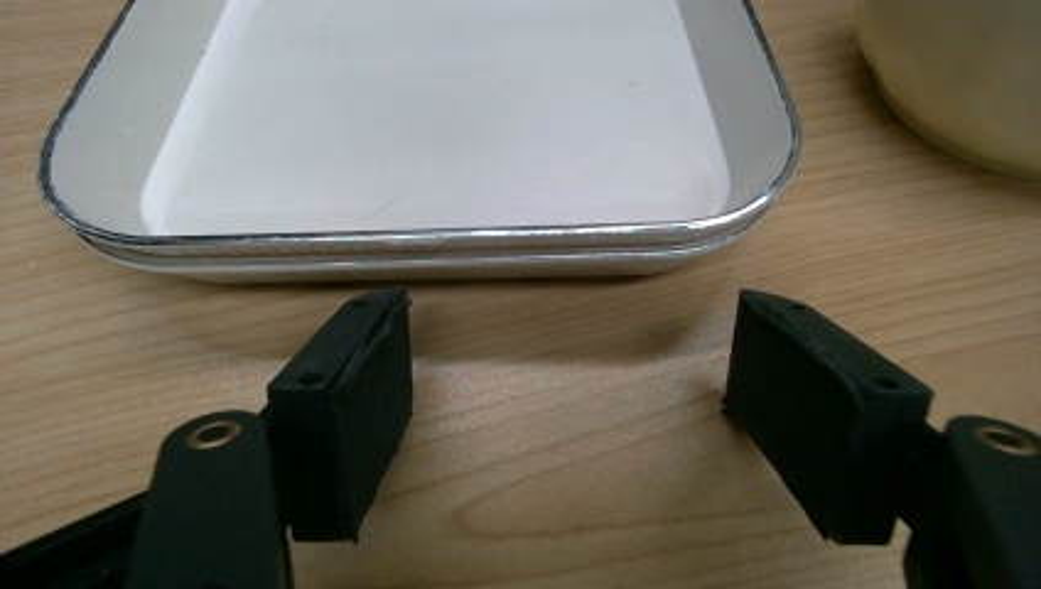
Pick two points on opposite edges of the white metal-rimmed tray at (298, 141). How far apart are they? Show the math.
Physical size ≈ 15.1 cm
Opposite edges: (50, 139), (796, 139)
Apparent size = 796 - 50 = 746 px
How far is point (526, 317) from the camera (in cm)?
11.5
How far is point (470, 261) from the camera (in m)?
0.097
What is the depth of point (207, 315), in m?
0.114
